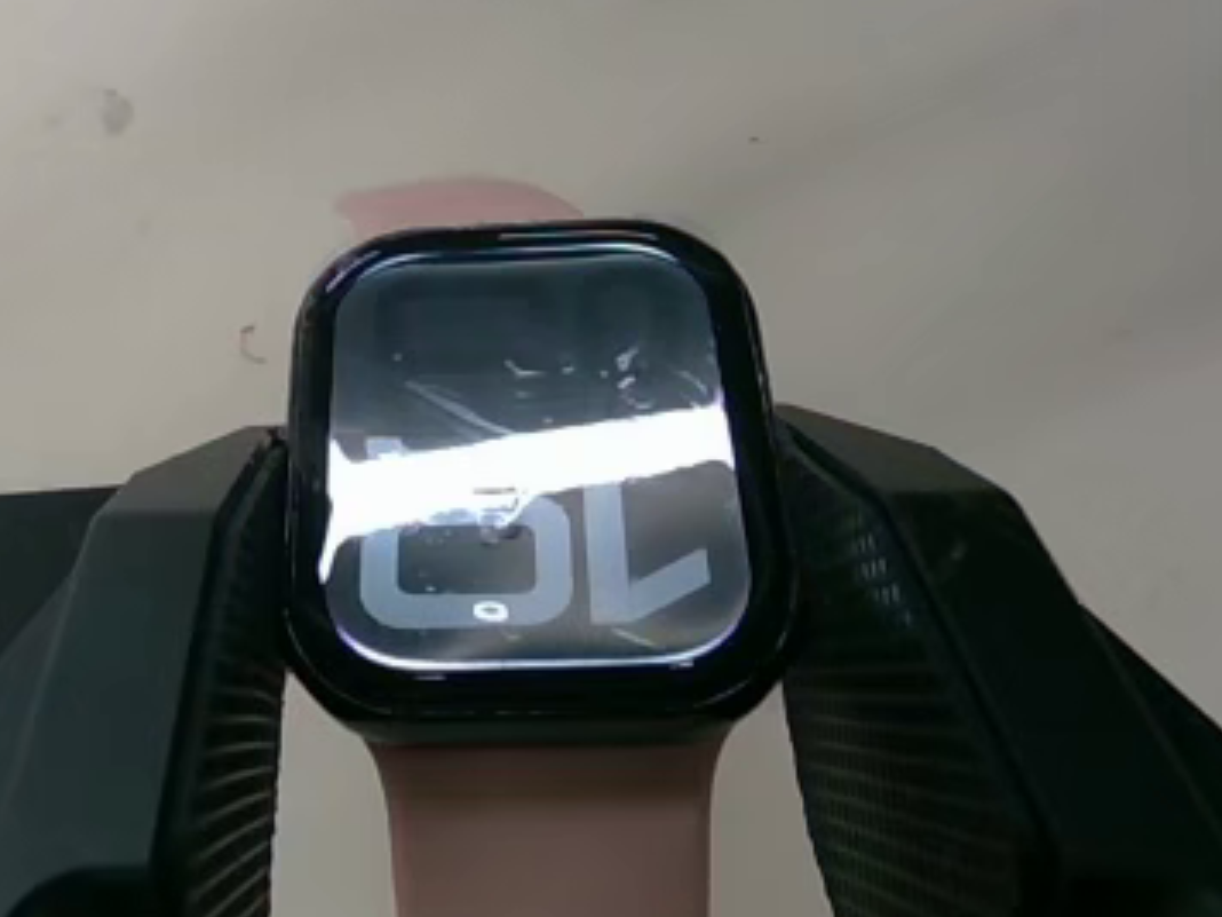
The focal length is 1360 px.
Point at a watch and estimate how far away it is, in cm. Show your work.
Location: (537, 534)
Edge pixels: (310, 688), (770, 688)
Apparent size = 770 - 310 = 460 px
True size ≈ 2.9 cm
Depth = focal length * true size / apparent size = 1360 * 2.9 / 460 = 8.6 cm
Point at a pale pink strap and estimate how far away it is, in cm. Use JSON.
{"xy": [550, 863], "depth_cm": 8.7}
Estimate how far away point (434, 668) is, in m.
0.085
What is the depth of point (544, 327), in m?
0.099
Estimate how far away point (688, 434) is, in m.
0.092
